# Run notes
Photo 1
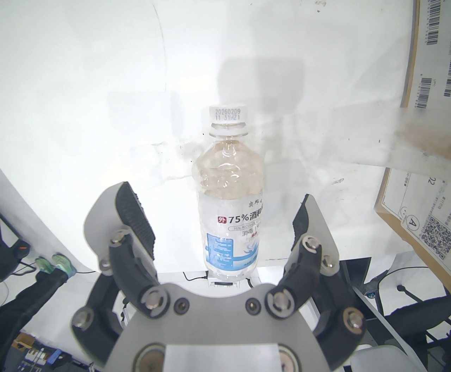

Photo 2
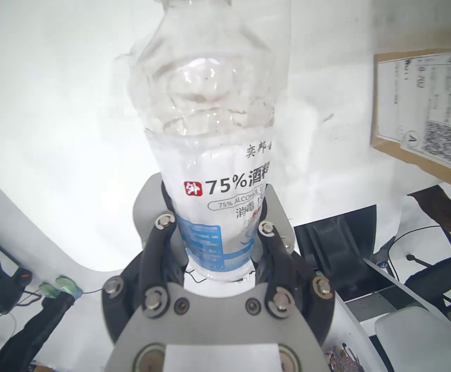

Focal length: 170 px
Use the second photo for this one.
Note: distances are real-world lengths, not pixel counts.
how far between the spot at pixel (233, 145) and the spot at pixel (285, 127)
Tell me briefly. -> 146mm or so.
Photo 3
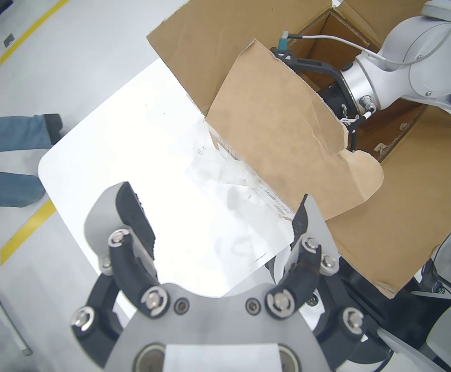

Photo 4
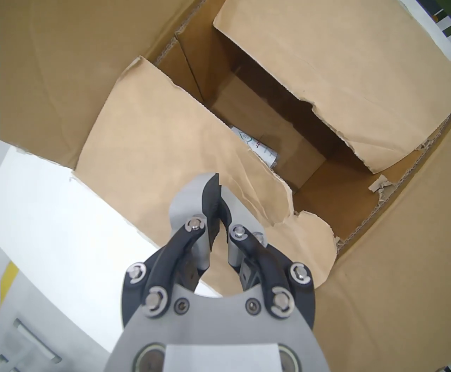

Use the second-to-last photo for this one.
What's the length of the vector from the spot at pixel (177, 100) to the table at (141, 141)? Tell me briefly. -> 147mm
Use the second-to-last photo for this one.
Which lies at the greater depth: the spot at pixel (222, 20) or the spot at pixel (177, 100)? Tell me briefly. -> The spot at pixel (177, 100), by depth.
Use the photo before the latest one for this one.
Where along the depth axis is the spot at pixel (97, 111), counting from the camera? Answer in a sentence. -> It's 450mm away.
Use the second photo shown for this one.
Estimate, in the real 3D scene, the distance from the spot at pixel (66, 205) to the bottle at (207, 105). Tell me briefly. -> About 277mm apart.
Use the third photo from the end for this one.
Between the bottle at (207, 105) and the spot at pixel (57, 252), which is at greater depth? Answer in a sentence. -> The spot at pixel (57, 252), it's more distant.
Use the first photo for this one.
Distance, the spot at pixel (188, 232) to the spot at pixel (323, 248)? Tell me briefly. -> Looks like 192mm.
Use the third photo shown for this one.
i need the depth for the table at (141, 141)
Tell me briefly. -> Estimated at 439mm.
